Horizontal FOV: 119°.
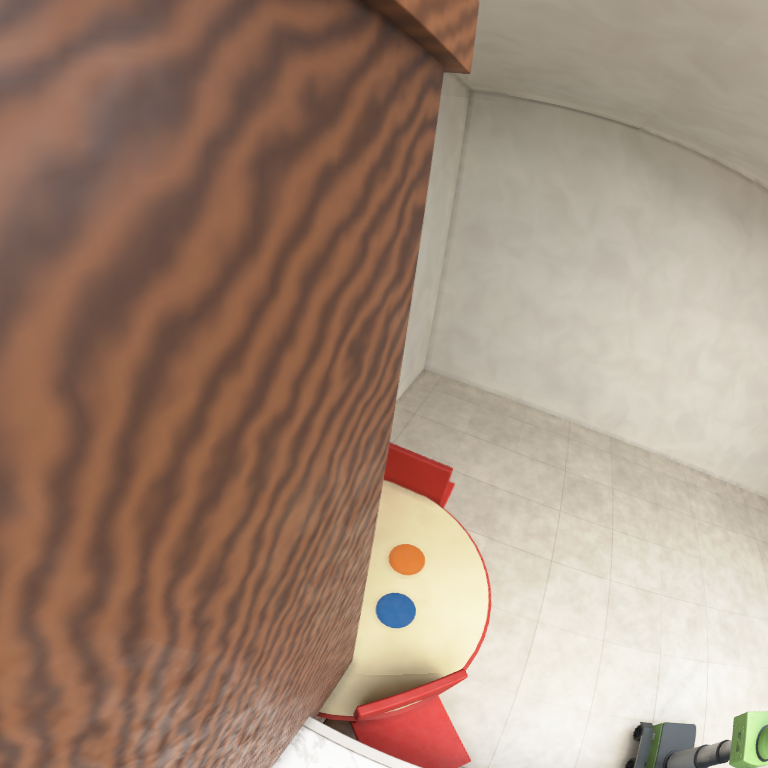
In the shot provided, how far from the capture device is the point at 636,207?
8.557 ft

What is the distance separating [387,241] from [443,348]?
408.1 centimetres

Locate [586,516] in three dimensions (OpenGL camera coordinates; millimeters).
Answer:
(1788, -1170, -2789)

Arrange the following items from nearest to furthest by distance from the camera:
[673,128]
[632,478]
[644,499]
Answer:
[673,128], [644,499], [632,478]

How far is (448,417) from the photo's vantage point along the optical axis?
3.794 m

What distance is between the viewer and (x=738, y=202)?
201.1 centimetres

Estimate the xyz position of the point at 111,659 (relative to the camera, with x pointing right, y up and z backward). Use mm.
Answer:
(-155, -157, -128)

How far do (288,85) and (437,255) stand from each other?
3.650m

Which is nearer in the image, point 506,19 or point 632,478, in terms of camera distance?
point 506,19

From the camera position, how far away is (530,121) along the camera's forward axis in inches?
105.44

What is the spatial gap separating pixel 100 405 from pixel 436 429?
3.586 metres

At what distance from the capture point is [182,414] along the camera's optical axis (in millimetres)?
153

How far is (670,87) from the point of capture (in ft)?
3.794

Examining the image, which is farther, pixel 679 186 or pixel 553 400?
pixel 553 400

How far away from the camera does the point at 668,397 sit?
3.228m

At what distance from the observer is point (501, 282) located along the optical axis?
3.614 m

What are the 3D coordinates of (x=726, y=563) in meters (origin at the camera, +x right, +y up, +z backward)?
(3.369, -1.766, -2.209)

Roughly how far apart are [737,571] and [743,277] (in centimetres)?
289.9

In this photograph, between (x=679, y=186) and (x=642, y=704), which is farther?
(x=679, y=186)

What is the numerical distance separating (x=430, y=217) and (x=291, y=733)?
3437mm

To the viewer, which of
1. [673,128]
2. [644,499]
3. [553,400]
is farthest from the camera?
[553,400]

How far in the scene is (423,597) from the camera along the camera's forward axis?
1.481 meters

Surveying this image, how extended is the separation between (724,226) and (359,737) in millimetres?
4605
